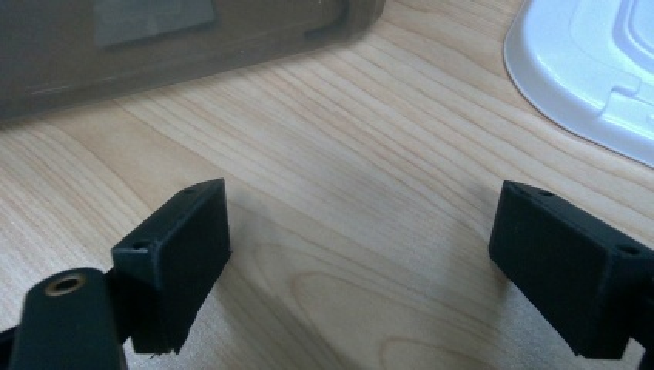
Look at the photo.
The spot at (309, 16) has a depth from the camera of 15 cm.
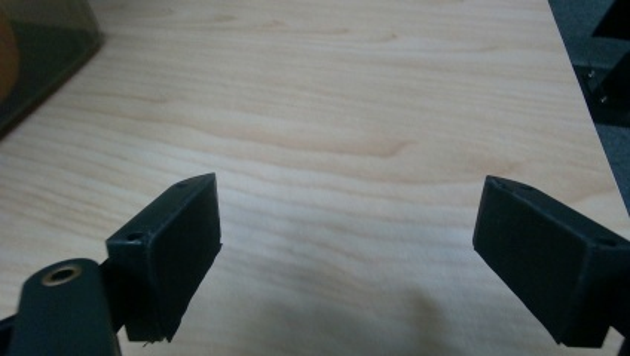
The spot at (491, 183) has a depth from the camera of 9 cm.
